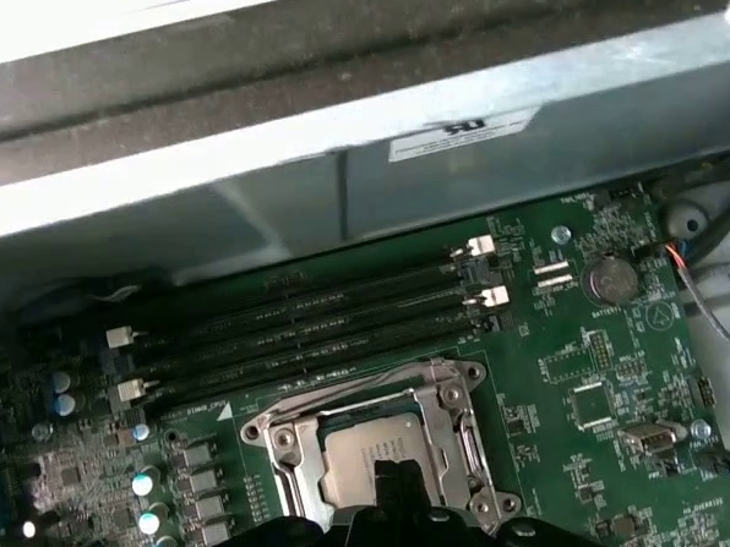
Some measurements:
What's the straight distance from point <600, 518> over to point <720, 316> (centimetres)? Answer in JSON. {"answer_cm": 10.9}
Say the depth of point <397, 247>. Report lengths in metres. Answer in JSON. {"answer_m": 0.204}
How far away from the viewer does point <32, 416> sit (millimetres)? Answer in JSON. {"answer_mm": 194}
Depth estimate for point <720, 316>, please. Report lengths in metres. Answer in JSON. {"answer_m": 0.223}
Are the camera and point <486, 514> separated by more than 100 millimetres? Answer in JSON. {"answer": true}
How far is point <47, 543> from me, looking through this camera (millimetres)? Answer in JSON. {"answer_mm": 189}
